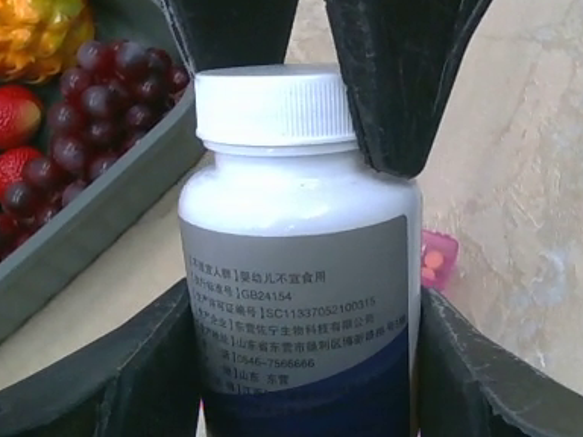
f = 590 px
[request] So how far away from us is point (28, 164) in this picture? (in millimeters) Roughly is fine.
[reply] The depth is 360 mm.
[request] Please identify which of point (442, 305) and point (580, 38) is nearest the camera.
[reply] Point (442, 305) is in front.
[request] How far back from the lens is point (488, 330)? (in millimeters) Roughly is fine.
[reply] Looks like 300 mm.
